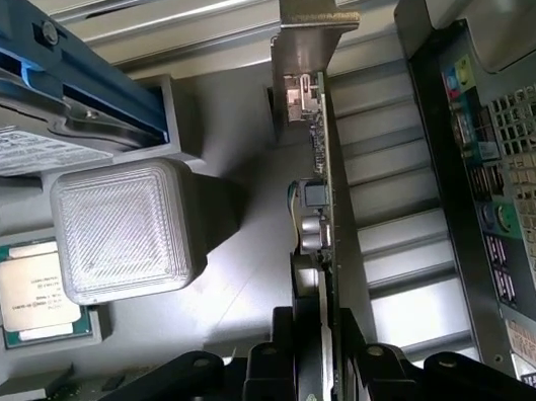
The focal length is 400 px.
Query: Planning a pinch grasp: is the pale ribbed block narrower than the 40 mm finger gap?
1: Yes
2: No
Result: 1
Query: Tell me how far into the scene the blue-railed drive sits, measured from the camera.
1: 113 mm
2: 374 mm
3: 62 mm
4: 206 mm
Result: 1
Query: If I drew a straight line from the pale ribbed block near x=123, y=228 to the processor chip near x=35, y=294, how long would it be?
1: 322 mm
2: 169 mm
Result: 2
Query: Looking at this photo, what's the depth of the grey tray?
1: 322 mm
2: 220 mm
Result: 2
